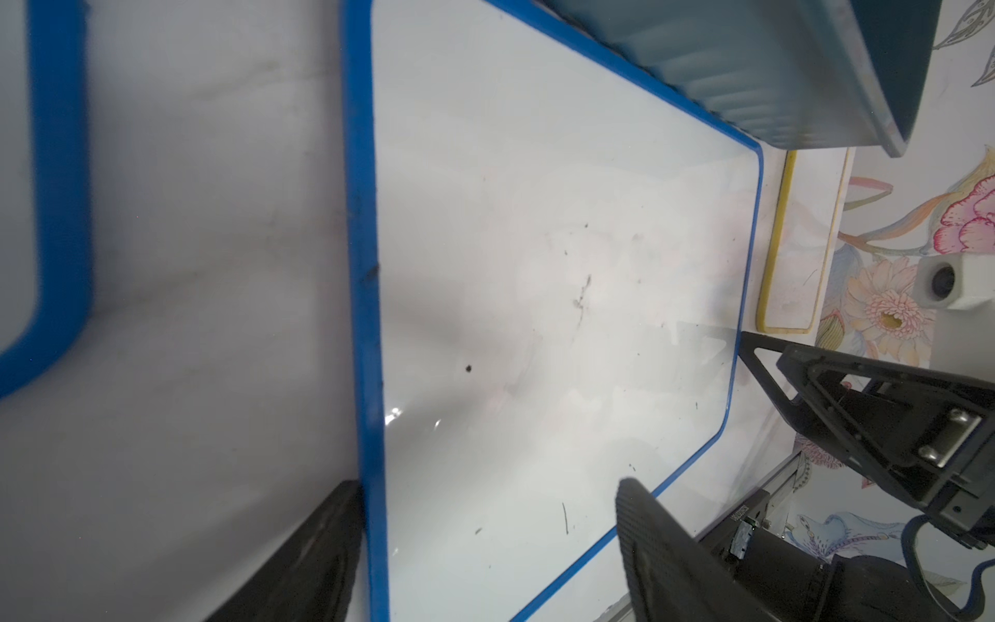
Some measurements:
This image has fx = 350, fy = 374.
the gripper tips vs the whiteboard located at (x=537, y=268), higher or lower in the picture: lower
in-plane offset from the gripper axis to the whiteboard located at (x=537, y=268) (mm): right: 17 and up: 39
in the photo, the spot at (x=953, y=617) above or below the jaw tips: below
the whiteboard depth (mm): 133
